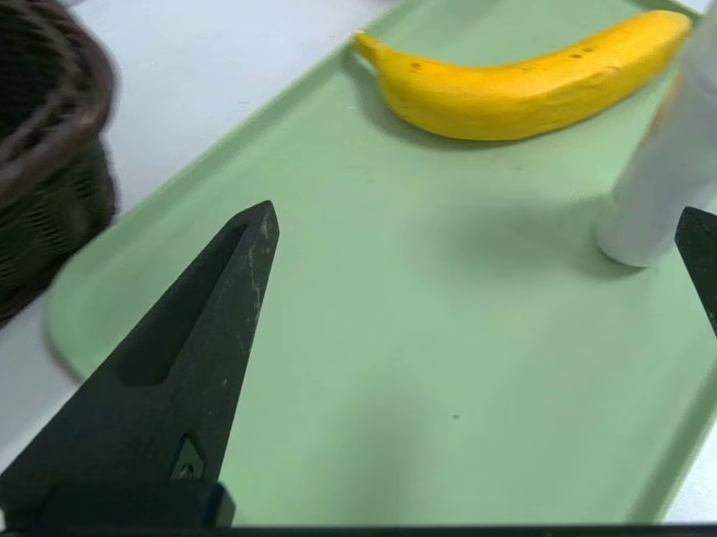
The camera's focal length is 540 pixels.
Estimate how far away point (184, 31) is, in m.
0.344
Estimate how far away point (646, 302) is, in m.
0.262
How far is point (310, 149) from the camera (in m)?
0.300
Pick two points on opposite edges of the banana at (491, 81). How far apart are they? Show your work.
Actual size ~ 16.4 cm
Edge pixels: (380, 90), (662, 69)
Apparent size = sqrt((662 - 380)**2 + (90 - 69)**2) = 283 px
